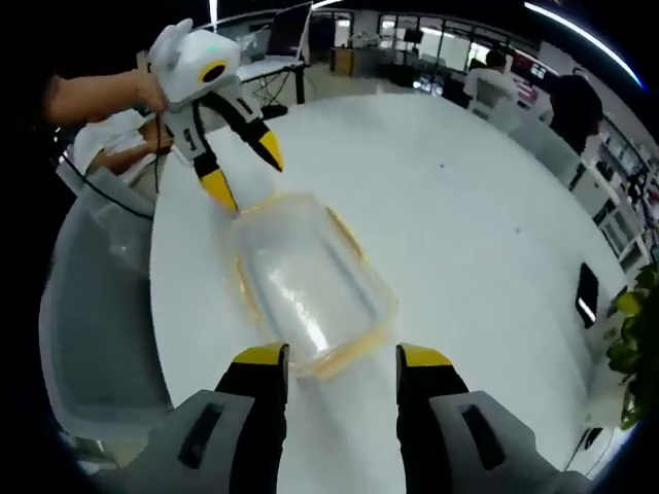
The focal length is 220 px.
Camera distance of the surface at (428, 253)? Approximately 10.9 in.
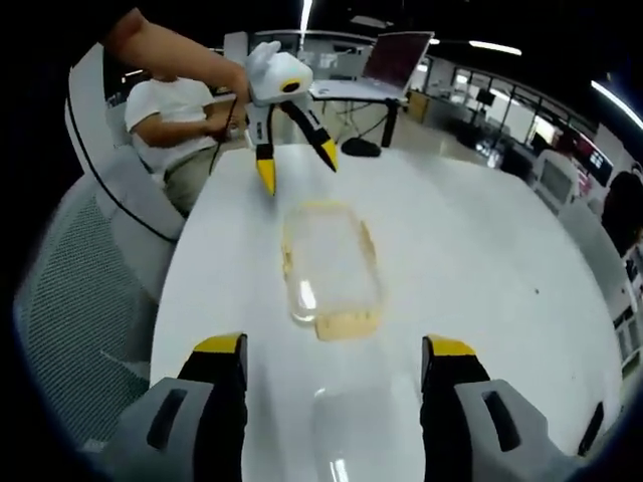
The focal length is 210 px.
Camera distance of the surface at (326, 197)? Approximately 13.8 in.
